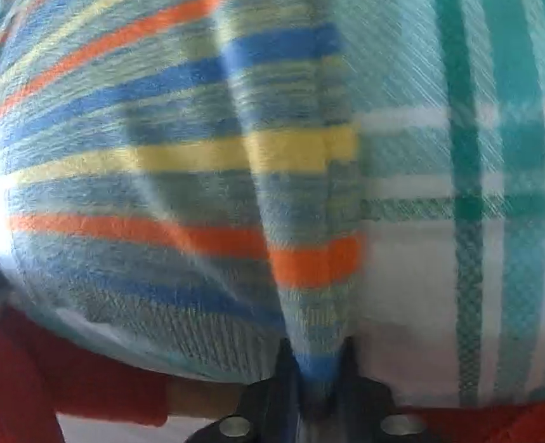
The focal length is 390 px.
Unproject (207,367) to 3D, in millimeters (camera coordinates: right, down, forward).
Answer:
(-25, 53, 135)

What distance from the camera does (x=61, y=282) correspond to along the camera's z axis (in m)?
0.155

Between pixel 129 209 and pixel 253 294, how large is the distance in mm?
49

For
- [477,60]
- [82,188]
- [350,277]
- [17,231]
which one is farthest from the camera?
[17,231]

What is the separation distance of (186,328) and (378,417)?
0.243 feet

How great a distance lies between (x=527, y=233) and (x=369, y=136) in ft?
0.137

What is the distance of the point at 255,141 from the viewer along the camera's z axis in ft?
0.301

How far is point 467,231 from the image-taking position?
7.9cm

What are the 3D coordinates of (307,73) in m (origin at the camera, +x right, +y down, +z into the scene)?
(0.007, -0.034, 0.087)

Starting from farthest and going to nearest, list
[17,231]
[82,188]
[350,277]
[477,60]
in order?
1. [17,231]
2. [82,188]
3. [350,277]
4. [477,60]

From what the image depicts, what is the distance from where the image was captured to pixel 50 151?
0.135m

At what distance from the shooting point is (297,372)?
95mm

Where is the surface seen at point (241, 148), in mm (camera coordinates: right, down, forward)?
(-8, -19, 98)

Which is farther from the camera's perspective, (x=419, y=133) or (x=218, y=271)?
(x=218, y=271)

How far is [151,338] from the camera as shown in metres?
0.140

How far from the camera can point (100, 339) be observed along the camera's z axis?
0.168m

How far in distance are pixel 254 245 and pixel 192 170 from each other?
0.027 meters

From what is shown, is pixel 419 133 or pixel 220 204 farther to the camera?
pixel 220 204

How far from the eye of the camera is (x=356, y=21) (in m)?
0.083

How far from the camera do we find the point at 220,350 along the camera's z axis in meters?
0.125

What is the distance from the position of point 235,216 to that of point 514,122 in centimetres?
7.2

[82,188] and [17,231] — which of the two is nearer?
[82,188]
